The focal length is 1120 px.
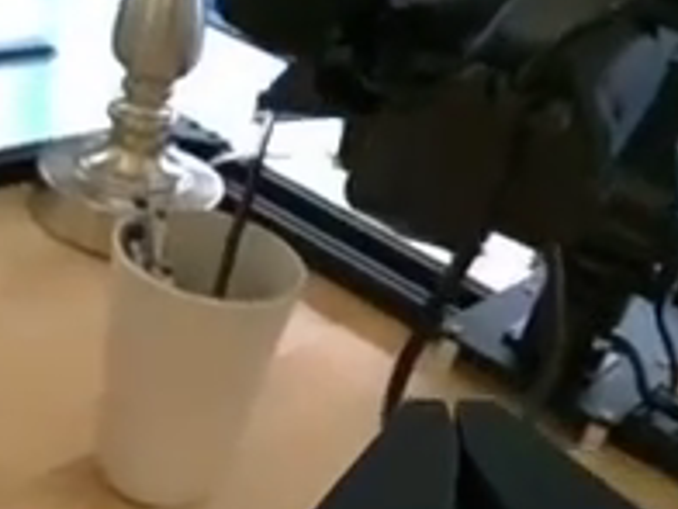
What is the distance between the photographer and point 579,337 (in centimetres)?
69.0

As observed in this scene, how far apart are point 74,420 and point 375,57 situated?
25.4cm

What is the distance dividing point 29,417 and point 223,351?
0.460 ft

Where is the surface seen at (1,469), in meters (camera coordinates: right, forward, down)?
(-0.156, 0.518, 0.099)

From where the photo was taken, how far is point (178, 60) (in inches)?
28.09

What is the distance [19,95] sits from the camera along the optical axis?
3.103 meters

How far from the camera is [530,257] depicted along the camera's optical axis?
85.7 centimetres

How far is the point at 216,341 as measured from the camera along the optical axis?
1.539 ft

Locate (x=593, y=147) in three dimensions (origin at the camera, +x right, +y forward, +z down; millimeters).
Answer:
(74, 328, -31)

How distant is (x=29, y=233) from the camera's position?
28.29 inches

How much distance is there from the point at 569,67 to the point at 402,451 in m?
0.246

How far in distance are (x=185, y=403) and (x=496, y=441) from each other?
405 mm

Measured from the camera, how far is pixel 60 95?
3182 mm

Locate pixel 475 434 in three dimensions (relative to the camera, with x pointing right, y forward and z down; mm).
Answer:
(12, 97, 16)

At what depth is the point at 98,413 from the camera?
1.713 ft

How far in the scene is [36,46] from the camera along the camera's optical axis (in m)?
3.413
